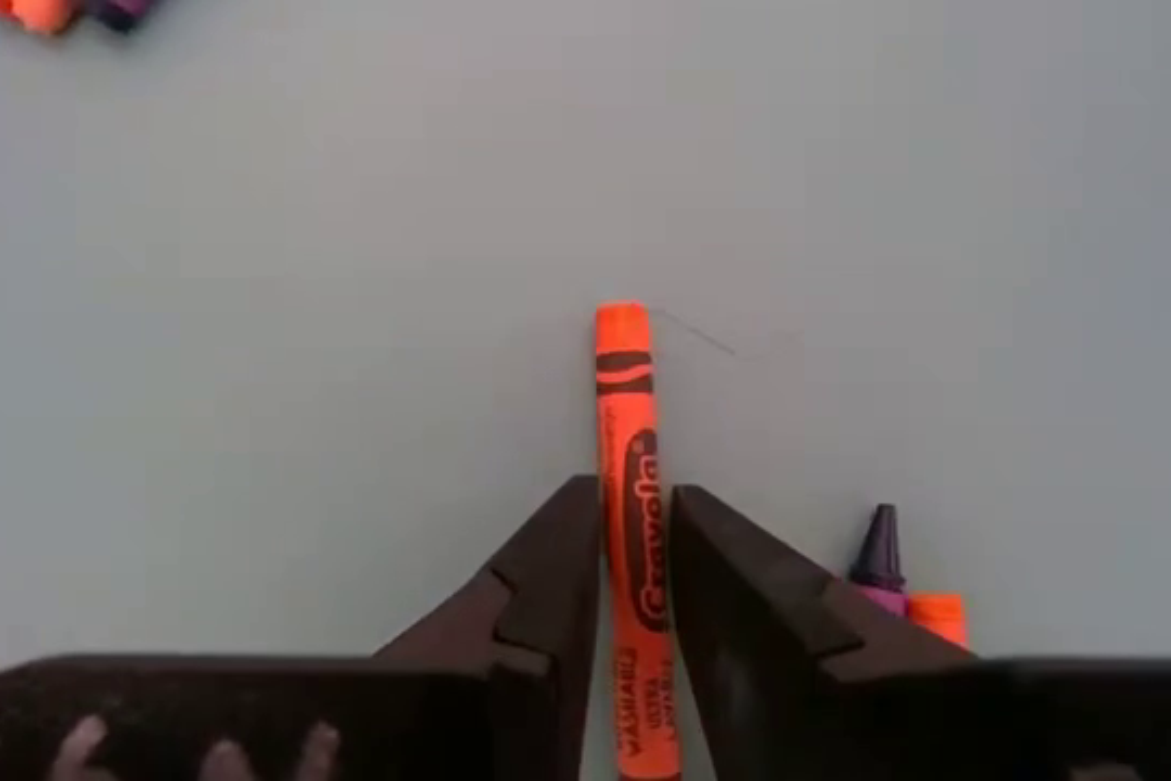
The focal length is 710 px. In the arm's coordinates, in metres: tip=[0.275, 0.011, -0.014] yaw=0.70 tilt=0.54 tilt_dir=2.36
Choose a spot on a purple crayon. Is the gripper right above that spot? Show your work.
Purple crayon: pixel (877, 575)
Spot straight below the gripper: (639, 514)
Gap right in the picture ~ 0.034 m
Gap up in the picture ~ -0.009 m
Picture right, in the arm's axes = (cos(yaw), sin(yaw)) = (cos(0.70), sin(0.70)) = (0.765, 0.644)
Picture up, in the arm's axes = (-sin(yaw), cos(yaw)) = (-0.644, 0.765)
Move = gap right * picture right + gap up * picture up = 0.034 * (0.765, 0.644) + (-0.009) * (-0.644, 0.765) = (0.032, 0.015) m
Goal = tip + move = (0.275, 0.011) + (0.032, 0.015) = (0.307, 0.026) m
Distance to move = sqrt(0.032**2 + 0.015**2) = 0.035 m
Lined up (within 0.02 m)? 0.035 >= 0.02, so no
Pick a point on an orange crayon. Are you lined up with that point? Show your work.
Orange crayon: pixel (645, 725)
Spot straight below the gripper: (639, 514)
Gap right in the picture ~ 0.000 m
Gap up in the picture ~ -0.029 m
Picture right, in the arm's axes = (cos(yaw), sin(yaw)) = (cos(0.70), sin(0.70)) = (0.765, 0.644)
Picture up, in the arm's axes = (-sin(yaw), cos(yaw)) = (-0.644, 0.765)
Move = gap right * picture right + gap up * picture up = 0.000 * (0.765, 0.644) + (-0.029) * (-0.644, 0.765) = (0.019, -0.022) m
Goal = tip + move = (0.275, 0.011) + (0.019, -0.022) = (0.294, -0.011) m
Distance to move = sqrt(0.019**2 + (-0.022)**2) = 0.029 m
Lined up (within 0.02 m)? 0.029 >= 0.02, so no
